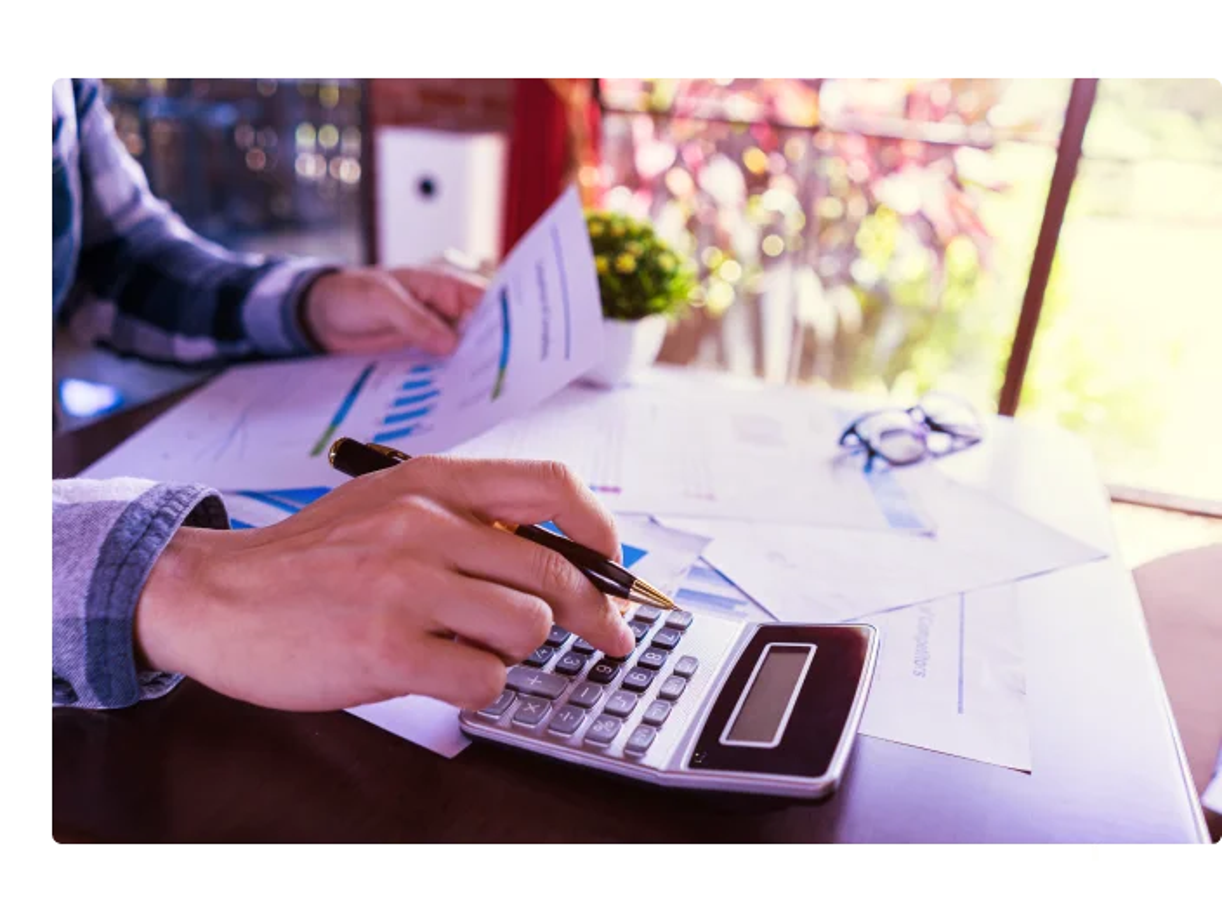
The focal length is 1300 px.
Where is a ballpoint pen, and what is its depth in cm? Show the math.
Pixel: (566, 547)
Edges: (334, 443), (677, 606)
Apparent span = √((677 - 334)² + (606 - 443)²) = 380 px
Actual span ≈ 12.7 cm
Distance from the camera = focal length · actual span / apparent span = 1300 · 12.7 / 380 = 43.4 cm
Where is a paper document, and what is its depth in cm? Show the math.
Pixel: (389, 388)
Edges: (87, 476), (597, 299)
Apparent span = √((597 - 87)² + (476 - 299)²) = 540 px
Actual span ≈ 26.4 cm
Distance from the camera = focal length · actual span / apparent span = 1300 · 26.4 / 540 = 63.6 cm
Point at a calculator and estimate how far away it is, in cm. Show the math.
Pixel: (696, 704)
Edges: (464, 711), (863, 700)
Apparent span = √((863 - 464)² + (711 - 700)²) = 399 px
Actual span ≈ 12.7 cm
Distance from the camera = focal length · actual span / apparent span = 1300 · 12.7 / 399 = 41.4 cm
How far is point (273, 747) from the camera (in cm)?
40.5
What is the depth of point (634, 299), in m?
0.743
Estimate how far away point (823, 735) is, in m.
0.398
